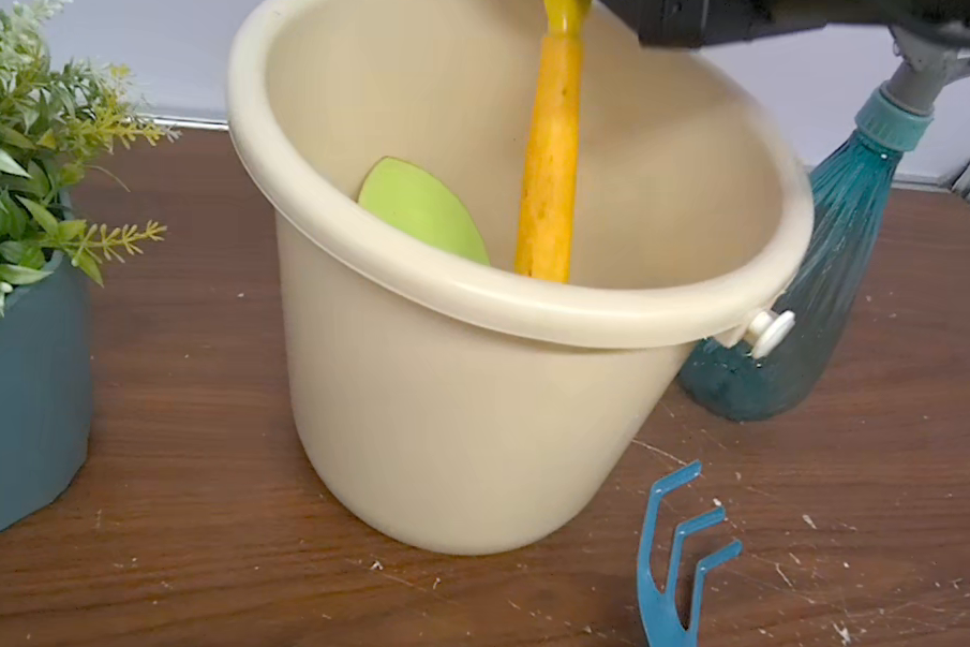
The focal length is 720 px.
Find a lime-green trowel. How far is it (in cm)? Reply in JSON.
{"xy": [417, 202], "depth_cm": 35.3}
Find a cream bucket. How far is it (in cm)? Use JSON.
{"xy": [442, 418], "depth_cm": 26.5}
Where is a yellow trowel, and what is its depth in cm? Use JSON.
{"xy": [551, 153], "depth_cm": 30.1}
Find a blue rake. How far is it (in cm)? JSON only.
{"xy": [659, 601], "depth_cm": 33.1}
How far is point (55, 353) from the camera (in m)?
0.277
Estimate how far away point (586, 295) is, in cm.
20.4
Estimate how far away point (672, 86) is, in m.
0.322
